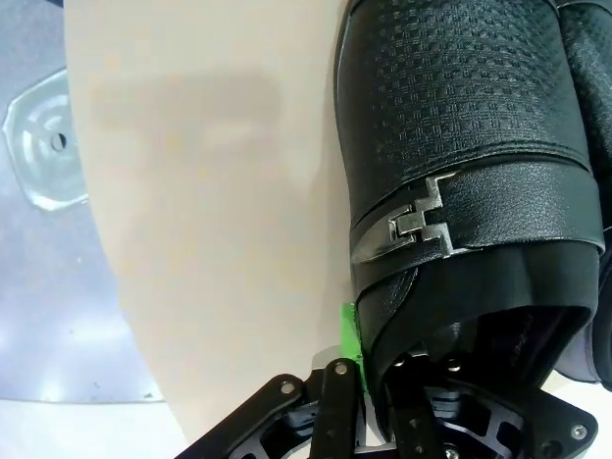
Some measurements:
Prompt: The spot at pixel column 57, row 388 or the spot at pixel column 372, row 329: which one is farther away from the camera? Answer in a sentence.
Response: Comparing the spot at pixel column 57, row 388 with the spot at pixel column 372, row 329, the object at greater depth is the spot at pixel column 57, row 388.

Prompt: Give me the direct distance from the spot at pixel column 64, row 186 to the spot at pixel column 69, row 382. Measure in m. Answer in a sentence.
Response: From the spot at pixel column 64, row 186 to the spot at pixel column 69, row 382 it is 1.153 m.

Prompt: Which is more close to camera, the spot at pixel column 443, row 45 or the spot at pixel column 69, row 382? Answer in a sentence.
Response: Of the spot at pixel column 443, row 45 and the spot at pixel column 69, row 382, the shallower in depth is the spot at pixel column 443, row 45.

